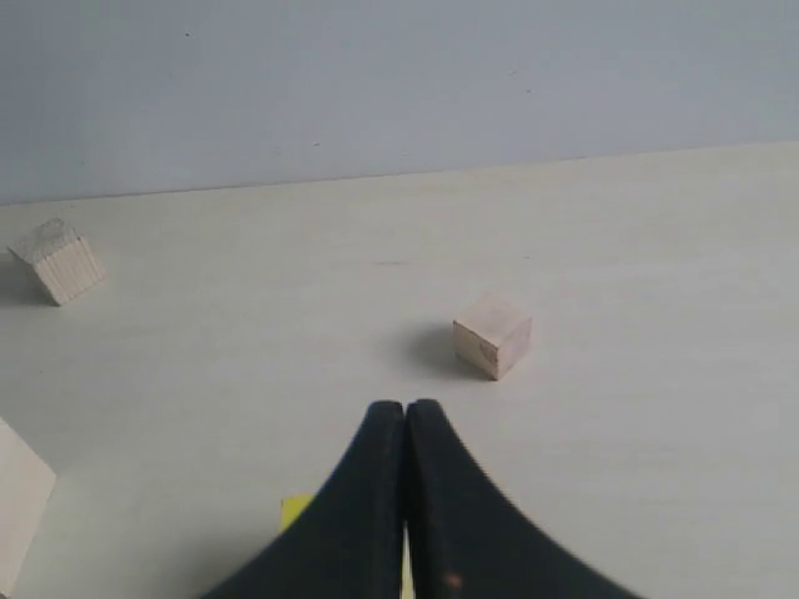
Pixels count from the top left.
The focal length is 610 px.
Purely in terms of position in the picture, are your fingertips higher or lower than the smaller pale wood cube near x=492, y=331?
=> Lower.
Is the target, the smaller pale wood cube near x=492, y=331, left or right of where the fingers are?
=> Right.
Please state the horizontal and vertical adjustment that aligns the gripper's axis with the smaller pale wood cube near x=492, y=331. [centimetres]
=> Right 6.8cm, down 11.1cm.
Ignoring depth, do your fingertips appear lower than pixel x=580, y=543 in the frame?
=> No.
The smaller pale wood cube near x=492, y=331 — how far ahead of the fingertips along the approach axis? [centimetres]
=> 28.4cm.
